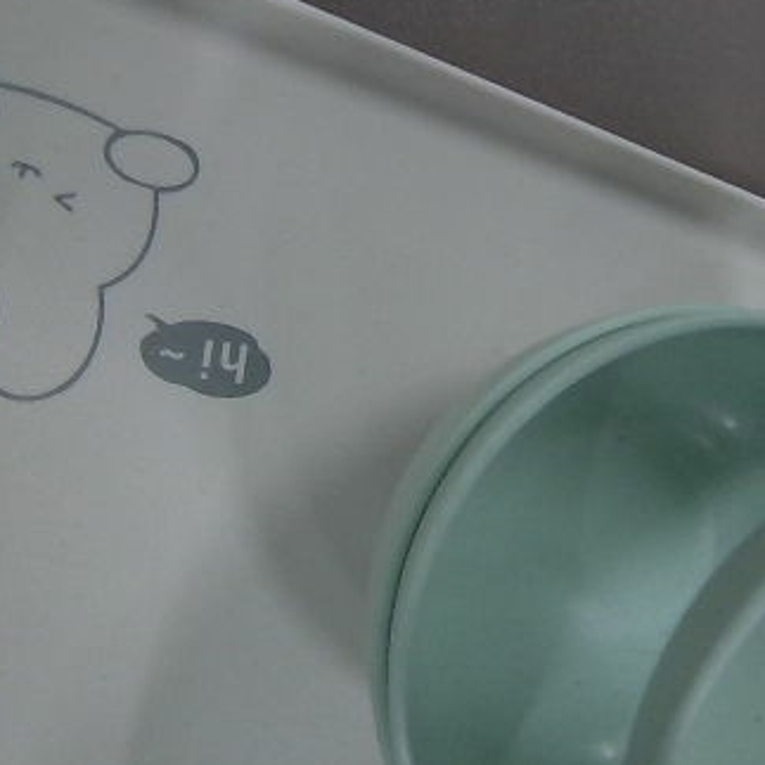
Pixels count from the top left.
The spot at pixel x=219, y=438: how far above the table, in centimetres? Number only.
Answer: 0.0
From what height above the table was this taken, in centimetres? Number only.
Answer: 25.4
